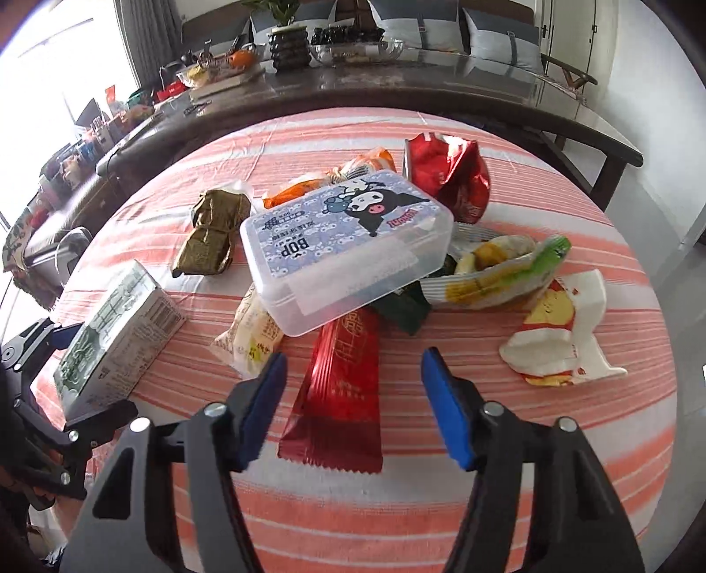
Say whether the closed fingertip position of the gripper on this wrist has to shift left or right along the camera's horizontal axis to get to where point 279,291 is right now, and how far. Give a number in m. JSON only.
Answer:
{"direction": "left", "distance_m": 0.027}

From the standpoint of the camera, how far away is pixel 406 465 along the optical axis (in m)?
0.109

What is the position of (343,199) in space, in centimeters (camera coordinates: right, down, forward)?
(-0.4, -4.3, 12.1)

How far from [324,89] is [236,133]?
0.153 m

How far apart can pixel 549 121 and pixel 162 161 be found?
733mm

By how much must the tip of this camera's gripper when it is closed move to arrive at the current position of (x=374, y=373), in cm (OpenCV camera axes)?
(0.9, 0.0, -1.0)

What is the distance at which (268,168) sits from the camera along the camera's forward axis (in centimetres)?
25.4

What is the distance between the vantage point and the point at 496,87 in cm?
36.5

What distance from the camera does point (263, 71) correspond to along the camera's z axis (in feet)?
1.719

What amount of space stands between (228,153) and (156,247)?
16.7cm

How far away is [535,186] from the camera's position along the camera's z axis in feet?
0.733

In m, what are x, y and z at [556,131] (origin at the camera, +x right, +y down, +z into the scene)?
(0.372, -0.292, 0.323)

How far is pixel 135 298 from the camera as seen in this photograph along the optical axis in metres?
0.126

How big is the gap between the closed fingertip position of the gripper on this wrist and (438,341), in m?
0.049

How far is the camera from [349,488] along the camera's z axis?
10.4 centimetres

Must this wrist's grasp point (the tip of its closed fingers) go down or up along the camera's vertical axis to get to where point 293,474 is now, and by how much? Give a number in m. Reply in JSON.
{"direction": "down", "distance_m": 0.052}

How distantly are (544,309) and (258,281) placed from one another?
0.144m

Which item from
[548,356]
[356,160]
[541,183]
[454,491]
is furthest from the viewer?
[541,183]

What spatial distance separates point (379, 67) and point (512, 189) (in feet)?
1.487

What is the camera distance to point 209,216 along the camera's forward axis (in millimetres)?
176

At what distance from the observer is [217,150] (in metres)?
0.306

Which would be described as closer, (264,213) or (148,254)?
(264,213)

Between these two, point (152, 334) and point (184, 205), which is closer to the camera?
point (152, 334)

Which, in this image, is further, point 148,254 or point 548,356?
point 148,254

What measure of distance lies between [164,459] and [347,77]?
0.550m

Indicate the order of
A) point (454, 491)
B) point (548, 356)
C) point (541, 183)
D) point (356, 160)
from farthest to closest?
point (541, 183) > point (356, 160) > point (548, 356) > point (454, 491)

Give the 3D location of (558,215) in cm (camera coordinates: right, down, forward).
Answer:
(19.7, -7.3, 19.8)
